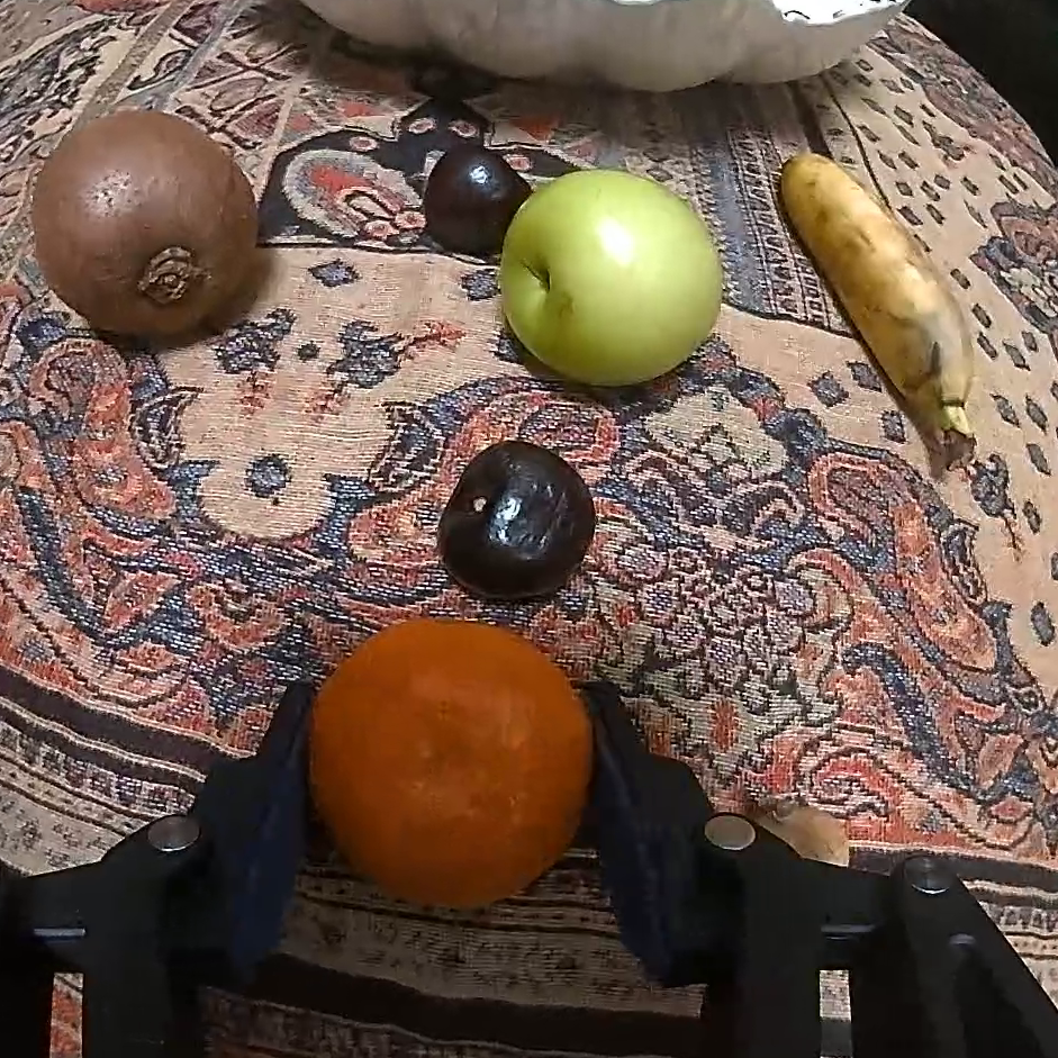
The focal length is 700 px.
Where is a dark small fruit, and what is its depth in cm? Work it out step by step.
Position in the image: (515, 529)
Edges: (481, 596), (555, 453)
Size in the image = √((555 - 481)² + (596 - 453)²) = 161 px
True size ≈ 2.9 cm
Distance from the camera = focal length × true size / size in the image = 700 × 2.9 / 161 = 12.6 cm
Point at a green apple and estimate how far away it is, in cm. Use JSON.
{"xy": [608, 264], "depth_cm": 12.6}
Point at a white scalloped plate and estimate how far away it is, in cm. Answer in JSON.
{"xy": [522, 32], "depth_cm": 15.6}
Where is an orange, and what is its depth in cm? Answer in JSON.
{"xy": [452, 747], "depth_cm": 9.0}
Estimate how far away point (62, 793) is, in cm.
11.7
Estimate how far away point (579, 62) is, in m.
0.171
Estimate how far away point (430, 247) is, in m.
0.174
